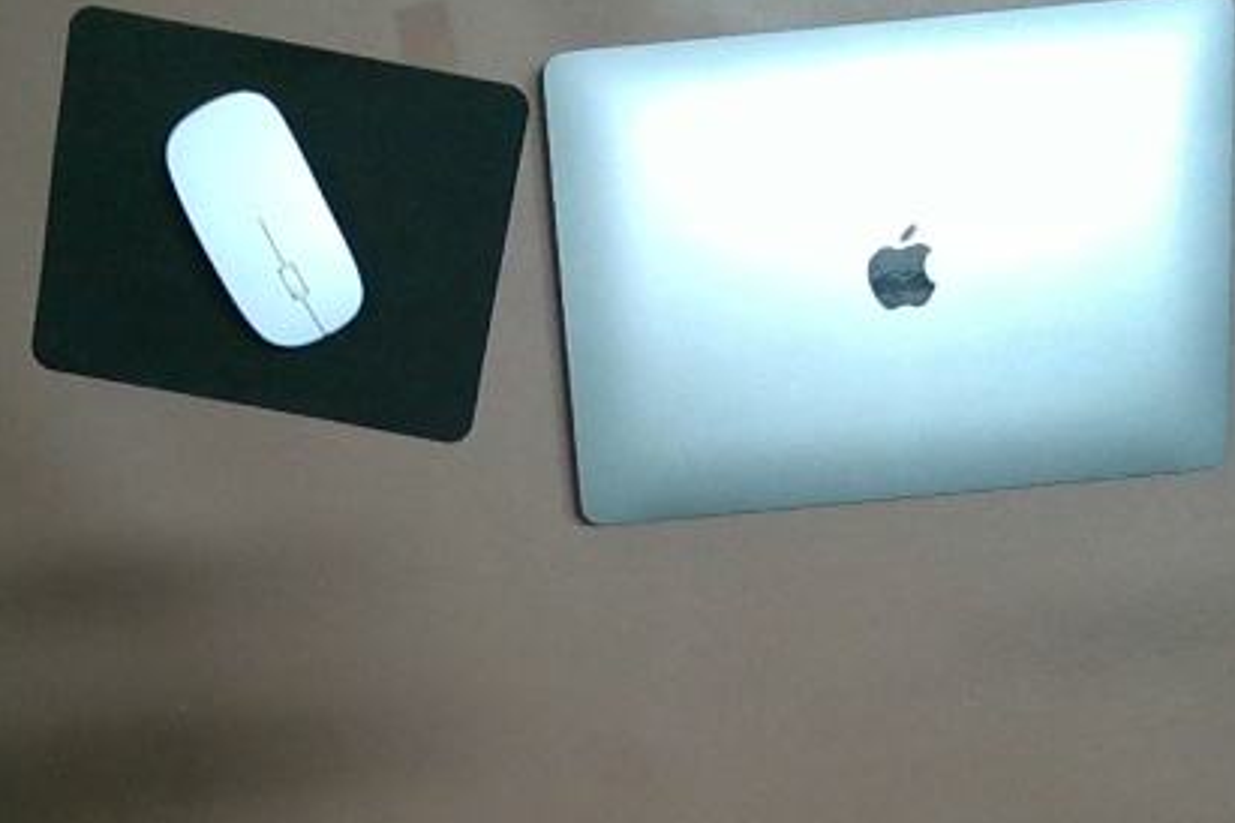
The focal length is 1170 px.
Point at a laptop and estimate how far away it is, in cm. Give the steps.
Position in the image: (878, 259)
Opposite edges: (562, 291), (1229, 228)
Span in pixels = √((1229 − 562)² + (291 − 228)²) = 670 px
Real span ≈ 30.2 cm
Distance from the camera = focal length × real span / span in pixels = 1170 × 30.2 / 670 = 52.7 cm
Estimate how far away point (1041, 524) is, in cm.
55.1
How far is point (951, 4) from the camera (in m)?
0.51
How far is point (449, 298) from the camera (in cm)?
53.3
